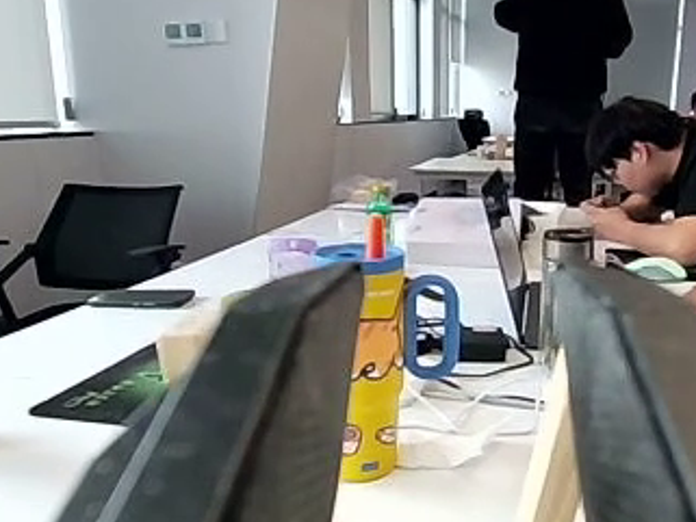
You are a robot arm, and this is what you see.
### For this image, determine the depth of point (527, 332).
Somewhere near 87.5 centimetres.

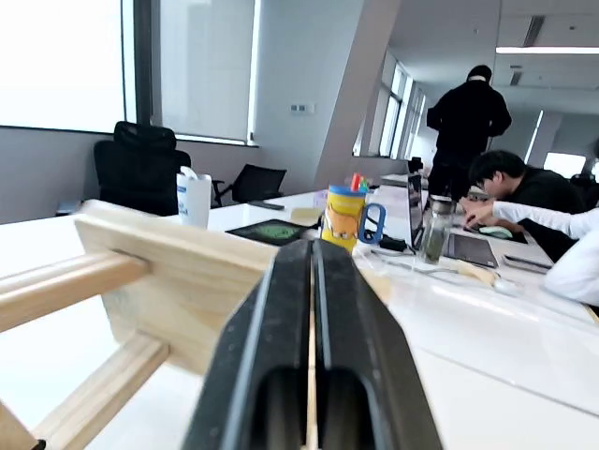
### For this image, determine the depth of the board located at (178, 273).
Somewhere near 17.5 centimetres.

